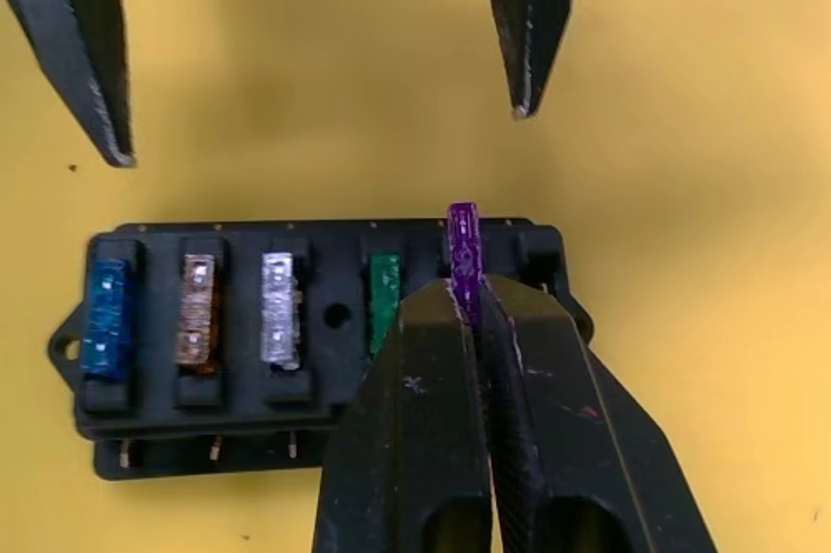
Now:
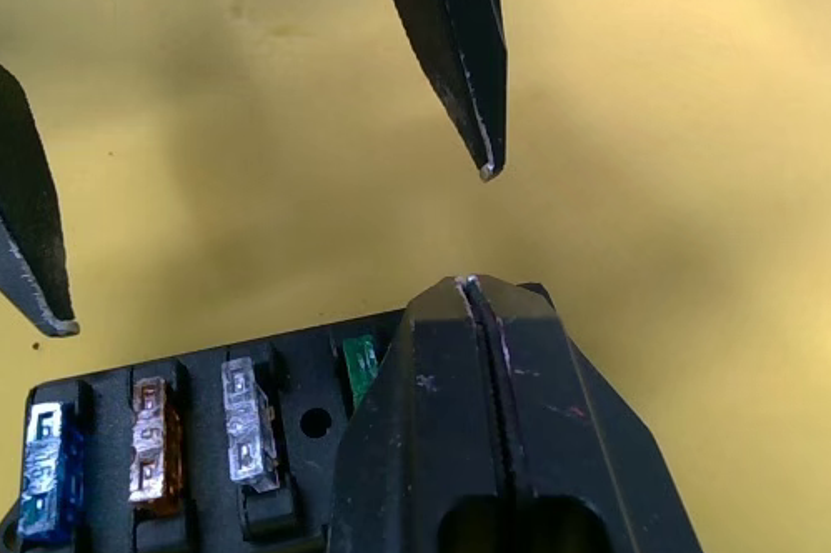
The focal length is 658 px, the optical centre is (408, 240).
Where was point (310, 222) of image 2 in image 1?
[345, 93]
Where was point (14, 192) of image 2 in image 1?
[95, 23]
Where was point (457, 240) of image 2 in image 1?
[476, 146]
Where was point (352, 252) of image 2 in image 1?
[378, 133]
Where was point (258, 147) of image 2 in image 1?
[309, 2]
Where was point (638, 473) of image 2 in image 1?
on the gripper
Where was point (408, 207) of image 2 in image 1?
[439, 102]
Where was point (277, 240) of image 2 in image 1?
[311, 103]
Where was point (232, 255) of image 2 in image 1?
[266, 108]
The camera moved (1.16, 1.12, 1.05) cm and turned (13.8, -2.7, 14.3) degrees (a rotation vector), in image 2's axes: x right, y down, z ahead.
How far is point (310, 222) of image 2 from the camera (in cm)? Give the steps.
Same point in image 1: (345, 93)
Lens distortion: small
Corrected for the turn = (345, 93) rotated by (-13.8, 2.7, -14.3) degrees = (363, 268)
Shift in x = 363 - 310 = 53 px
Pixels from centre = 363 - 408 = -45 px
Depth = (focal length * move right - pixels from centre * move ahead) / shift = (658 * 1.16 - (-45) * 1.05) / 53 = (763.28 - (-47.25)) / 53 = 810.53 / 53 = 15.3 cm
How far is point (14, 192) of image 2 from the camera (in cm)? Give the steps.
Same point in image 1: (95, 23)
Lens distortion: small
Corrected for the turn = (95, 23) rotated by (-13.8, 2.7, -14.3) degrees = (120, 264)
Shift in x = 120 - 14 = 106 px
Pixels from centre = 120 - 408 = -288 px
Depth = (focal length * move right - pixels from centre * move ahead) / shift = (658 * 1.16 - (-288) * 1.05) / 106 = (763.28 - (-302.4)) / 106 = 1065.68 / 106 = 10.1 cm
